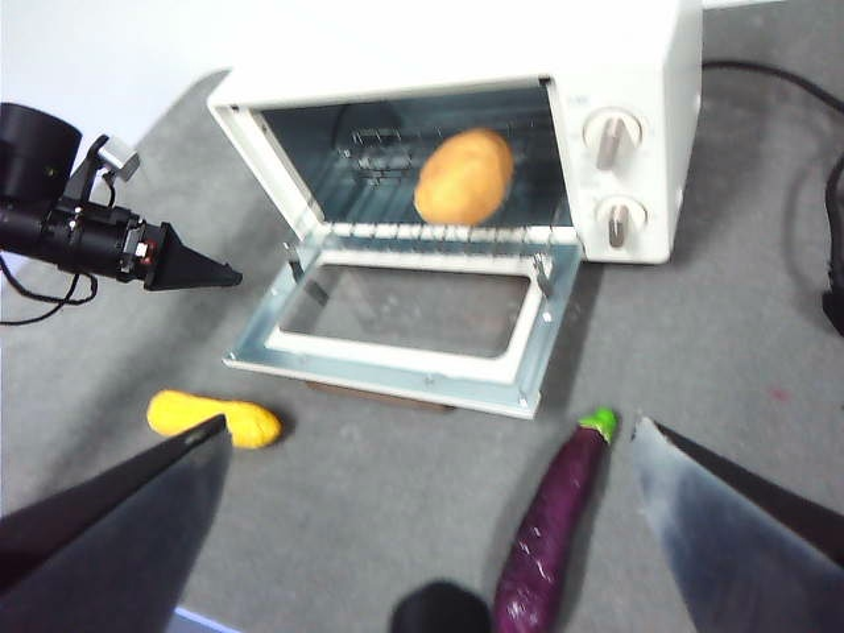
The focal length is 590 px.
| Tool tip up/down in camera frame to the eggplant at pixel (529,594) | Down. |
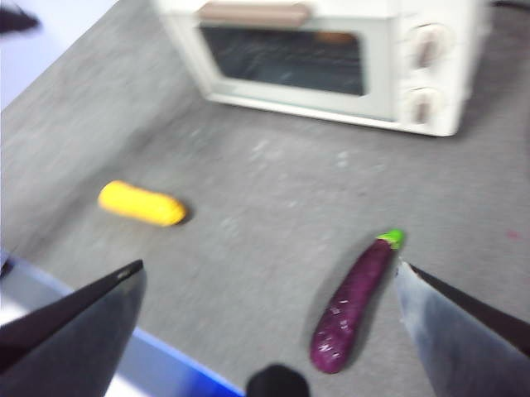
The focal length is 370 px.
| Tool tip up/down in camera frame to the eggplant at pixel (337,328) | Down. |
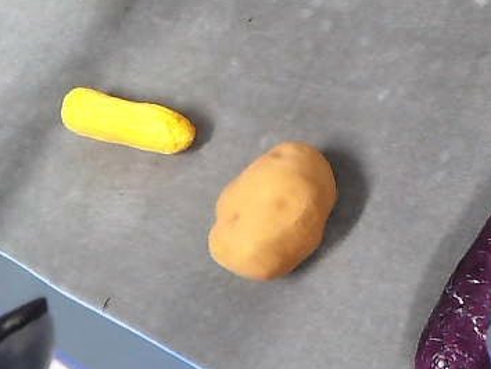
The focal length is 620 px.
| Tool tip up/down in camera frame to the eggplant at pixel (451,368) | Down. |
